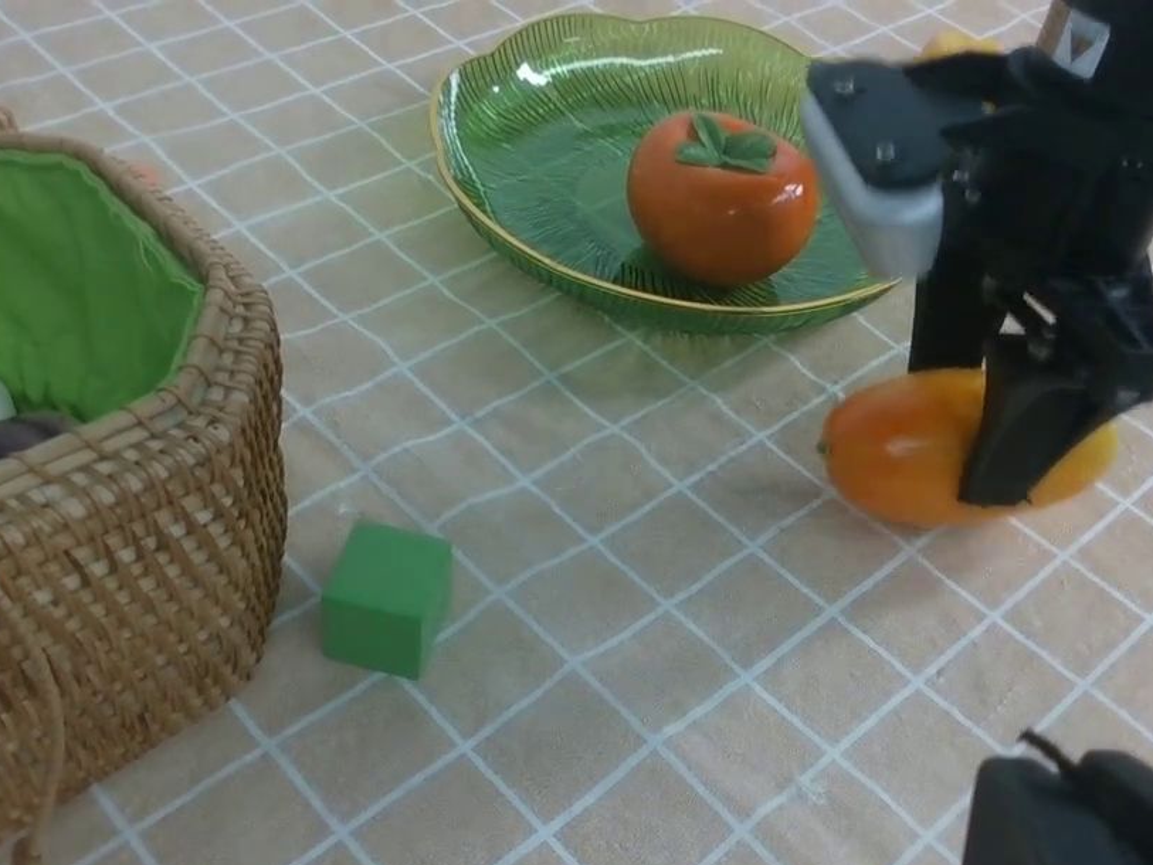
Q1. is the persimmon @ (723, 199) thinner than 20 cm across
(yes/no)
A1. yes

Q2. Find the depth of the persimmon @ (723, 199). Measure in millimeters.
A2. 562 mm

